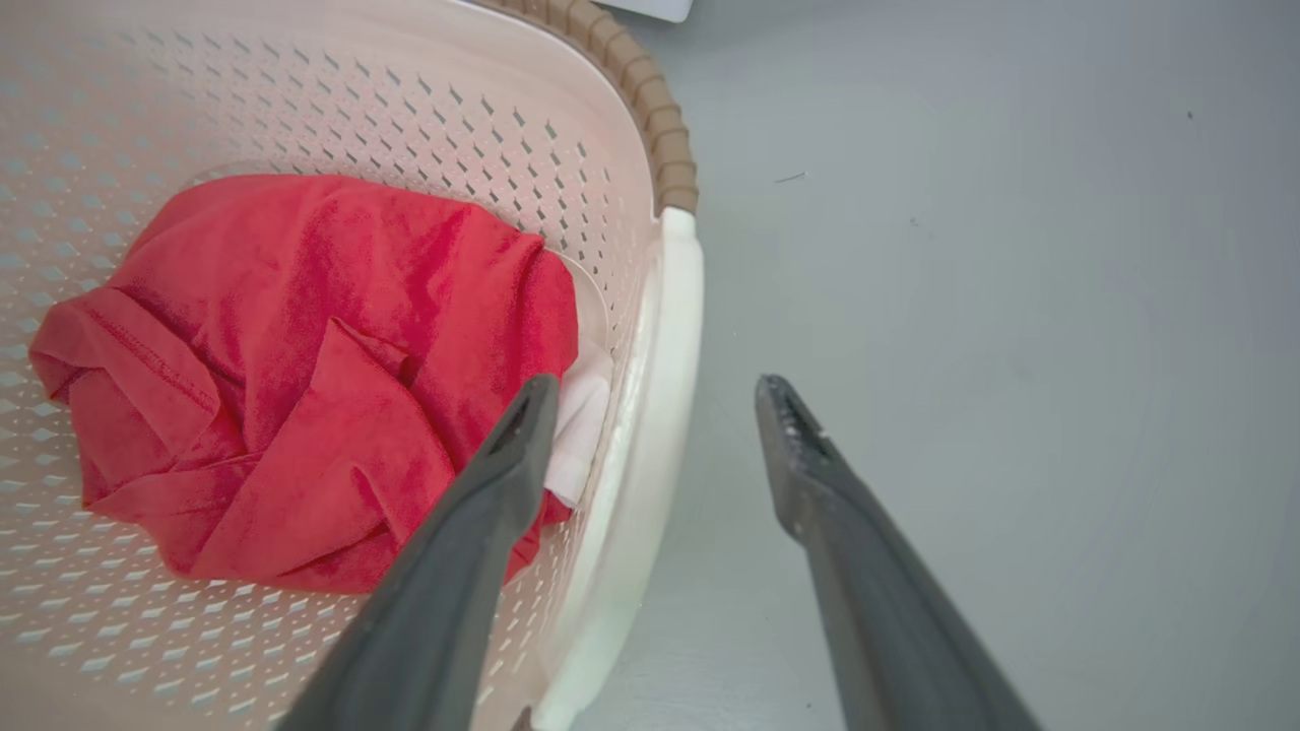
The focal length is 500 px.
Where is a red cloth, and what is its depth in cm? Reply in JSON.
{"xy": [306, 306], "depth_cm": 21.1}
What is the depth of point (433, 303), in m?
0.23
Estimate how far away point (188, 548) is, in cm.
18.8
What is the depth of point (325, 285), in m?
0.22
